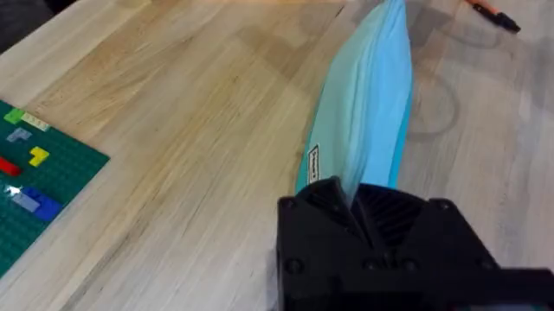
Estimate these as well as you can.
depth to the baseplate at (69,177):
280 millimeters
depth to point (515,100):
326 millimeters
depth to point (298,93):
333 millimeters
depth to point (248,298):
234 millimeters
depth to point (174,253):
251 millimeters
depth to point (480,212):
266 millimeters
